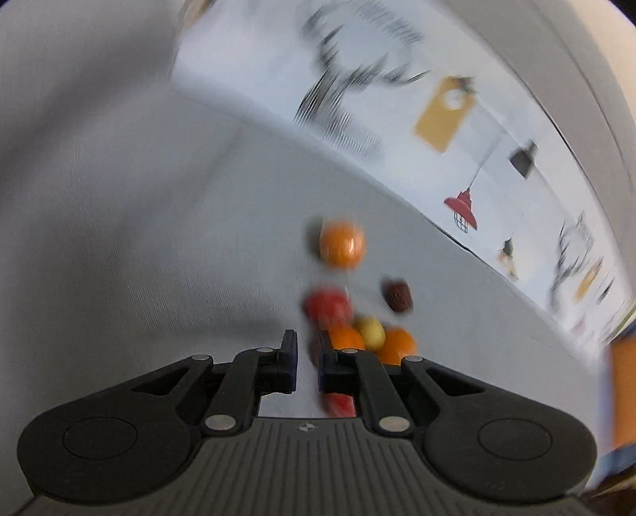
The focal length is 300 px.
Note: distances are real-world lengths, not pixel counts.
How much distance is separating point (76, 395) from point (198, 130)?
0.226 metres

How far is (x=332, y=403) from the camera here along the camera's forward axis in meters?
0.187

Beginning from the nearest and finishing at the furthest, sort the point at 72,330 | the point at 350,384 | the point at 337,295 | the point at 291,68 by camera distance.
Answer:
the point at 350,384 → the point at 72,330 → the point at 337,295 → the point at 291,68

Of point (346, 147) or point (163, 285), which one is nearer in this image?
point (163, 285)

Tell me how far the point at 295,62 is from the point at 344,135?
0.397 feet

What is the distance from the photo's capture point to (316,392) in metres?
0.197

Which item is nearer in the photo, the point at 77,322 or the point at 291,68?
the point at 77,322

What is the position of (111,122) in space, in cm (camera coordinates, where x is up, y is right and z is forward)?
(11.5, -16.1, 18.1)

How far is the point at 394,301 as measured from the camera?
10.46 inches

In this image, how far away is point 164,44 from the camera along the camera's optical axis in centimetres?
19.2

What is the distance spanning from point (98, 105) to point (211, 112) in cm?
10.9

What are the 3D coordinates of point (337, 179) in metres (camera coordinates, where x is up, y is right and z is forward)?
(0.089, 0.029, 0.299)

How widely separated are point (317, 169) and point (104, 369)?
0.837 ft

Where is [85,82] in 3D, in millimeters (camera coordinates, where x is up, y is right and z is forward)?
(128, -158, 132)

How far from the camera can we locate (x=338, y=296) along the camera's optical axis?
0.212 metres

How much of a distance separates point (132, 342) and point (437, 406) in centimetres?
15.9

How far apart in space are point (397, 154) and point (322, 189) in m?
0.155

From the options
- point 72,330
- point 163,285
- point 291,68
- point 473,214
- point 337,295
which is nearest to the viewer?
point 72,330

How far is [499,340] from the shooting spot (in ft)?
1.123

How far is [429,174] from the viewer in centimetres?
38.4

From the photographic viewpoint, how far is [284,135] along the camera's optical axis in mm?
285

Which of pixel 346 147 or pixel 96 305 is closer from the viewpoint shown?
pixel 96 305

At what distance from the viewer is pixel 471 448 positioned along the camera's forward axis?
0.047 m
